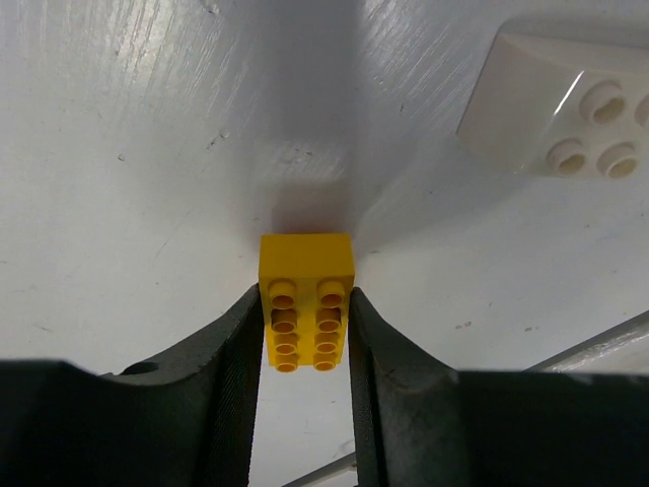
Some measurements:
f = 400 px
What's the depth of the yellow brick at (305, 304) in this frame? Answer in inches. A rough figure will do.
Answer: The camera is 5 inches from the yellow brick at (305, 304).
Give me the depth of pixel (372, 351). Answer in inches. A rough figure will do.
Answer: Roughly 3 inches.
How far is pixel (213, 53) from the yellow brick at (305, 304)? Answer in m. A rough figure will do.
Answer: roughly 0.08 meters
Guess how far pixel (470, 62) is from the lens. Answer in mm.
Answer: Pixel (470, 62) sits about 107 millimeters away.
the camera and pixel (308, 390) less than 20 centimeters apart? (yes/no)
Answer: no
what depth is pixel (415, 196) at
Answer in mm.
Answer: It's about 143 millimeters away.
